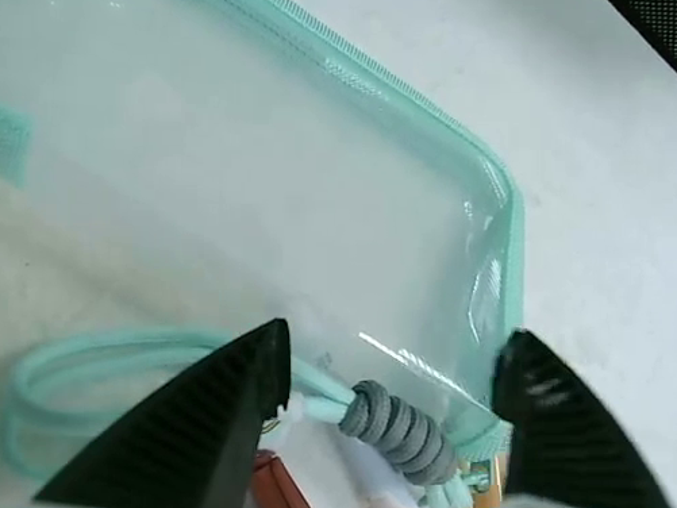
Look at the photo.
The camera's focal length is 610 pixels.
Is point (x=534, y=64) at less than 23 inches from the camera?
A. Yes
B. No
A

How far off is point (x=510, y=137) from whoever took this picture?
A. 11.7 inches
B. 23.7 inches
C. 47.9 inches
A

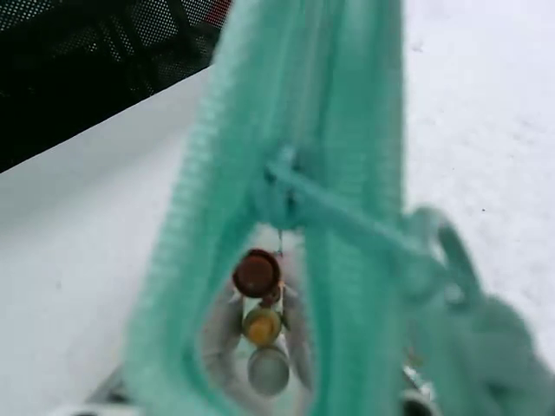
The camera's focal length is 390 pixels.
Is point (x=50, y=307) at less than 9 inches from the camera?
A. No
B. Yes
A

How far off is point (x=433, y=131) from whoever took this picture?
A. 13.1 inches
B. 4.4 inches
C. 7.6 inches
A

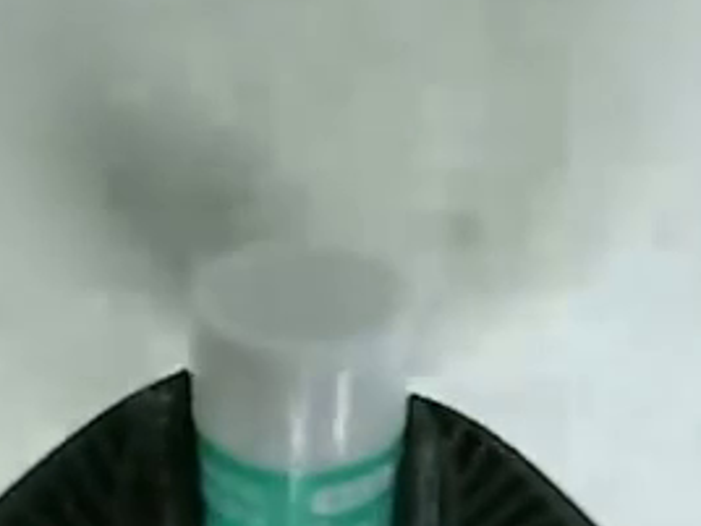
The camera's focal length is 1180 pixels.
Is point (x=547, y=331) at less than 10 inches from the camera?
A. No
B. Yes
B

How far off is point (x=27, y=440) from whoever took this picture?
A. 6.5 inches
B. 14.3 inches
A

